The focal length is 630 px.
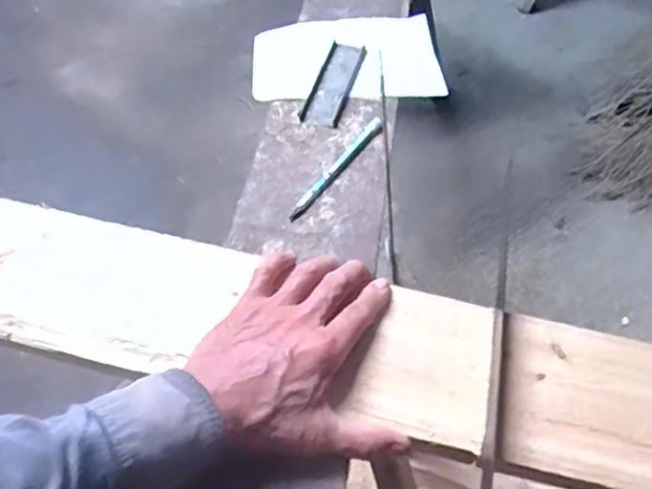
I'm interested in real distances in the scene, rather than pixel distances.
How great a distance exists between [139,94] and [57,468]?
129.0 centimetres

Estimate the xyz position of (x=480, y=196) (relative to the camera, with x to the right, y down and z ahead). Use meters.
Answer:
(0.299, -0.093, 1.226)

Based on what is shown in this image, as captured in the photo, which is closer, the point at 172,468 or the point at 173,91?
the point at 172,468

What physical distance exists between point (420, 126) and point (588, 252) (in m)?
0.409

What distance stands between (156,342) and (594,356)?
12.54 inches

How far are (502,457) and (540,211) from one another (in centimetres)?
86.7

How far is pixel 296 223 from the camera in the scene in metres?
0.559

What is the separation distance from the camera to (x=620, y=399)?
1.458 feet

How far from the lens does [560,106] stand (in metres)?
1.378

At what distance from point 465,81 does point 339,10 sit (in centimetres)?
65.4

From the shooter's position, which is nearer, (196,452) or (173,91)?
(196,452)

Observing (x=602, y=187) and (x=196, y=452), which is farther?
(x=602, y=187)

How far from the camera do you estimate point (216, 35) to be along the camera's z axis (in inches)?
65.28

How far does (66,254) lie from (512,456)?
0.359 m

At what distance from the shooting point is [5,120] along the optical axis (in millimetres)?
1450

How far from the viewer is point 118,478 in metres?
0.334

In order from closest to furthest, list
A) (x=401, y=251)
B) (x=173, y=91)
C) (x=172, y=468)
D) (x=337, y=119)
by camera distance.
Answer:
(x=172, y=468) → (x=337, y=119) → (x=401, y=251) → (x=173, y=91)

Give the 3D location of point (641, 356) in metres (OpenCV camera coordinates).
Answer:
(0.234, 0.083, 0.471)

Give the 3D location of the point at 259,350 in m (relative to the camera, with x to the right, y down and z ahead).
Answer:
(-0.043, 0.068, 0.411)

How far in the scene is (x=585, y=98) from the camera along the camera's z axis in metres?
1.385

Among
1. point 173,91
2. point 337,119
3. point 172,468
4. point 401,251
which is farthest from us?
point 173,91

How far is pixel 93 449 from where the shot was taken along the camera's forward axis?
1.065 feet

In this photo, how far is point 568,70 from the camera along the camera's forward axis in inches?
62.41
